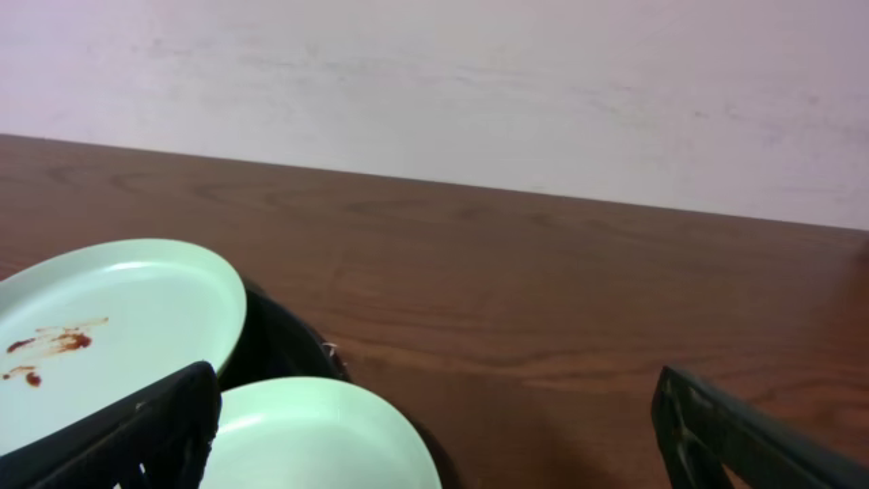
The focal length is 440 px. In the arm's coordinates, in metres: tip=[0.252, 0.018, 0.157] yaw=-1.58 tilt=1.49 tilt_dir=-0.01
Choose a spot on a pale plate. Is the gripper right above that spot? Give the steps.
Pale plate: at (145, 294)
Going straight down, the gripper lands: below the image
Offset right in the image ≈ -0.213 m
Offset up in the image ≈ 0.202 m
Image right, in the arm's axes = (cos(yaw), sin(yaw)) = (cos(-1.58), sin(-1.58)) = (-0.009, -1.000)
Image up, in the arm's axes = (-sin(yaw), cos(yaw)) = (1.000, -0.009)
Move = offset right * image right + offset up * image up = -0.213 * (-0.009, -1.000) + 0.202 * (1.000, -0.009) = (0.204, 0.211) m
New position = tip + move = (0.252, 0.018) + (0.204, 0.211) = (0.456, 0.229) m
Distance to move = sqrt(0.204^2 + 0.211^2) = 0.293 m
Lined up (within 0.02 m)? 0.293 >= 0.02, so no
